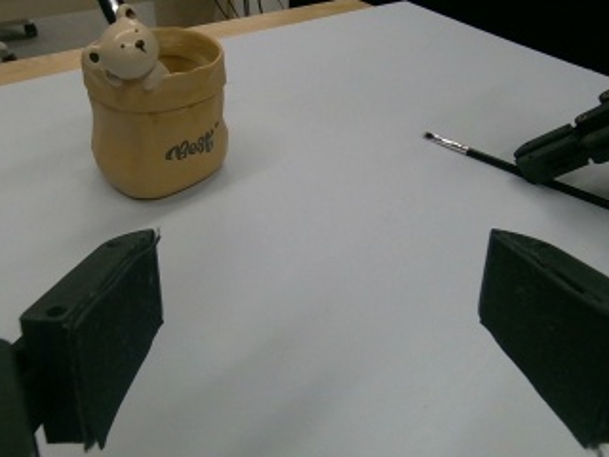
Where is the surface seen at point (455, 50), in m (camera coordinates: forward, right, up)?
(0.502, 0.180, 0.212)

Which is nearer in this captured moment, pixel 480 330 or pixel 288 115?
pixel 480 330

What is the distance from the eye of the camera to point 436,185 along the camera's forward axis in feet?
0.986

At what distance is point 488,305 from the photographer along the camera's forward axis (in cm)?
9.4

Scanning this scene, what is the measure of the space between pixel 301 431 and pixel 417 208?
166 millimetres

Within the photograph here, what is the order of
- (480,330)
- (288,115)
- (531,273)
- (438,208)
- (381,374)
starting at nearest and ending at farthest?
(531,273)
(381,374)
(480,330)
(438,208)
(288,115)

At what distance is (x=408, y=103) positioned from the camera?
15.29 inches

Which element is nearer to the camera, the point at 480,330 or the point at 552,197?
the point at 480,330

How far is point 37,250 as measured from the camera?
0.213 m

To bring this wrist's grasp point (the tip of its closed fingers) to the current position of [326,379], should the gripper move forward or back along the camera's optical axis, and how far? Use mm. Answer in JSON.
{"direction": "forward", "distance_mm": 70}

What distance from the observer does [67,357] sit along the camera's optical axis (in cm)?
6.1

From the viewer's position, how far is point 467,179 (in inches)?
12.21

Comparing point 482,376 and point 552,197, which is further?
point 552,197

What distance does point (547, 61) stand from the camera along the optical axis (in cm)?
50.5

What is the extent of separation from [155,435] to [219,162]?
0.552 ft

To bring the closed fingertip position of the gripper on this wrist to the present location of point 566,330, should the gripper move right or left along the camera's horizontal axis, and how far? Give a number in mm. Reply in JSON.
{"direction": "right", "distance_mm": 42}

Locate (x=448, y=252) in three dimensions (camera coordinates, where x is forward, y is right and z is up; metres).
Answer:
(0.253, 0.086, -0.014)

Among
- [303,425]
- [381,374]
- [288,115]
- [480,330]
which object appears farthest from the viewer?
[288,115]

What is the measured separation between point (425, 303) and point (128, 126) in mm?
185

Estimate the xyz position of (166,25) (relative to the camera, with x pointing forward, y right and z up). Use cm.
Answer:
(192.5, -66.0, 96.9)

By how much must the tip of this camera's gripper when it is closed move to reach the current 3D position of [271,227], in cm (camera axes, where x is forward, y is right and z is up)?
(13.5, -2.3, 0.8)

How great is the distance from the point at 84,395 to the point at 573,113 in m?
0.475

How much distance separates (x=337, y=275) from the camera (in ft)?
0.750

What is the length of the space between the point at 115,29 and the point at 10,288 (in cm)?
13.5

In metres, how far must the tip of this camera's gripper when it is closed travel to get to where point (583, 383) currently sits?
0.064

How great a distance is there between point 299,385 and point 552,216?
8.59 inches

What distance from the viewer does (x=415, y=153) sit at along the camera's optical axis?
0.327 meters
